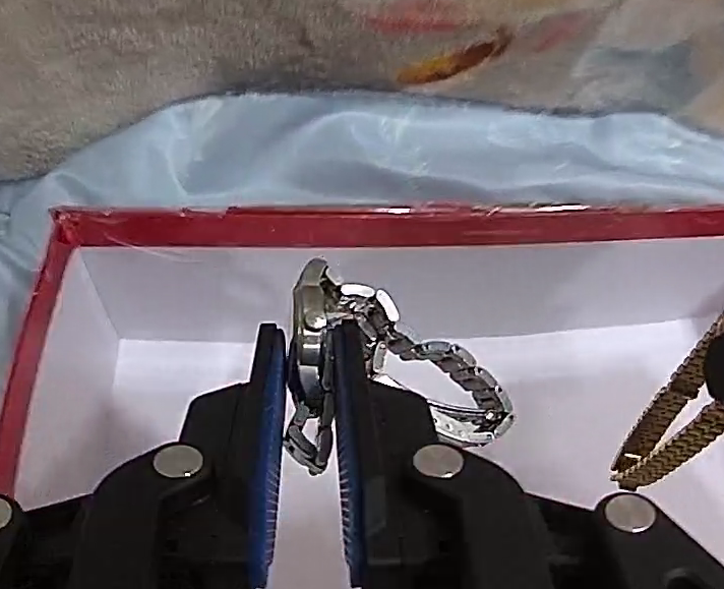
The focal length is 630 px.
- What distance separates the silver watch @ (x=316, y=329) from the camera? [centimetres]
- 12.8 cm
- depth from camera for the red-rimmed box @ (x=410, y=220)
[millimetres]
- 216 mm
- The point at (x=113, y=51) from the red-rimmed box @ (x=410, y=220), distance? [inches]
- 6.1 in
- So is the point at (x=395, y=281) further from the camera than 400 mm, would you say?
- Nope
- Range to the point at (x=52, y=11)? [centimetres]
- 22.1 cm
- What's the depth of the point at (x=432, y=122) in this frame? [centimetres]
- 29.7 cm
